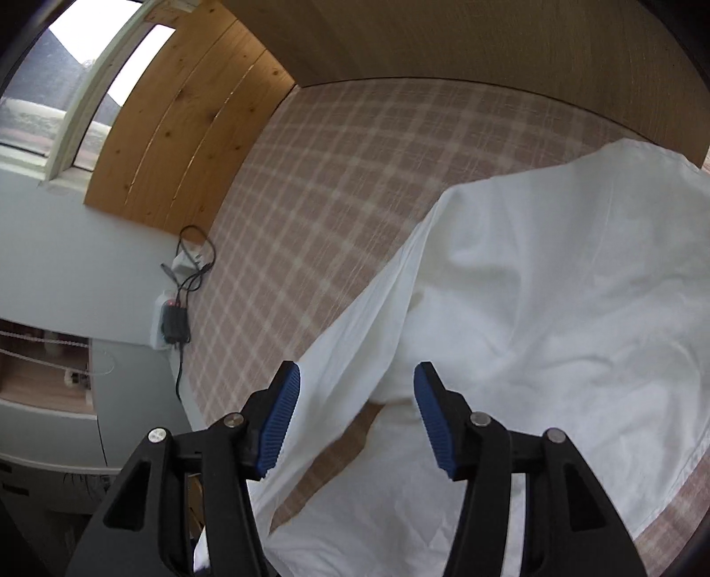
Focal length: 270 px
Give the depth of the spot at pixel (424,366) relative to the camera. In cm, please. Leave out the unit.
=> 10.9
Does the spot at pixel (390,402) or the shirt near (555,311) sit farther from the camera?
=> spot at pixel (390,402)
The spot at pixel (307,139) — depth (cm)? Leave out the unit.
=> 32.8
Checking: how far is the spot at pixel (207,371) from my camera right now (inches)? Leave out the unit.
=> 15.3
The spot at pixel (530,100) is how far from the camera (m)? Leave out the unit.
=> 0.152
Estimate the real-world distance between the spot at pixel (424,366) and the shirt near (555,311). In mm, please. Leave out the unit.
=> 105
